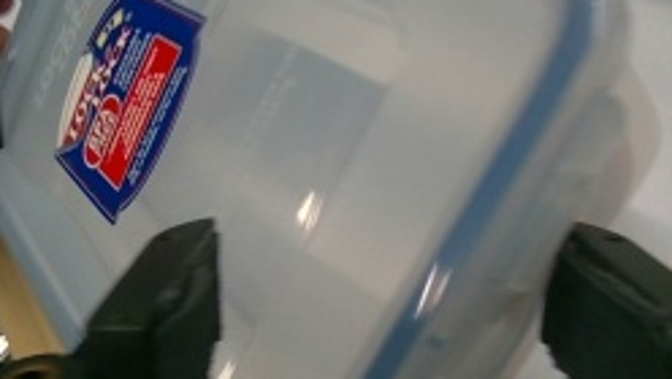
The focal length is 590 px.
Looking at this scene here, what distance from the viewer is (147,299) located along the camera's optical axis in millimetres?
73

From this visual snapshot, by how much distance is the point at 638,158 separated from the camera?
160 millimetres

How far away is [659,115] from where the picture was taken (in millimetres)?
167

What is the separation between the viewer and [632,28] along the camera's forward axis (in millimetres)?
185

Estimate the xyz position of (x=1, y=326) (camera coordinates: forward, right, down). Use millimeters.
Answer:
(286, -166, 68)

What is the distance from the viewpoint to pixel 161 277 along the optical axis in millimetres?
78

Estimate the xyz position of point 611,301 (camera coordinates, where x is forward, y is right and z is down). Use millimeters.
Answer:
(75, 35, 14)

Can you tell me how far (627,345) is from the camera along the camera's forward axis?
0.231 ft

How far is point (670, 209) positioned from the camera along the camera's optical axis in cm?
15.4

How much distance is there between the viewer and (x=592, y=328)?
7.7 centimetres

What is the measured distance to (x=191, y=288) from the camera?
0.08 m

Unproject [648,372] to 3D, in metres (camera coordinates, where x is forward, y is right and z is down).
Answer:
(0.066, 0.036, 0.021)
